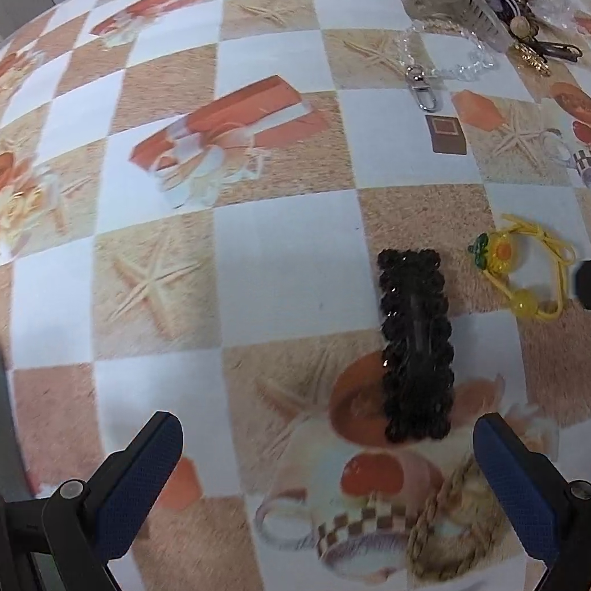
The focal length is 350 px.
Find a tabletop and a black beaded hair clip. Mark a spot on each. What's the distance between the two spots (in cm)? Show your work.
Tabletop: at (284, 244), depth ~ 14.9 cm
Black beaded hair clip: at (416, 347), depth ~ 13.6 cm
Difference in the image plane ~ 6.9 cm
Depth difference = 14.9 - 13.6 = 1.3 cm
Total distance = sqrt(difference in the image plane**2 + depth difference**2) = sqrt(6.9**2 + 1.3**2) = 7.0 cm
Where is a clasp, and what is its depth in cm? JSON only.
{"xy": [425, 98], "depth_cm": 16.4}
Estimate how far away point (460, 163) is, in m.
0.16
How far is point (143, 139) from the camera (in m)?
0.16
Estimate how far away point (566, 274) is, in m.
0.15
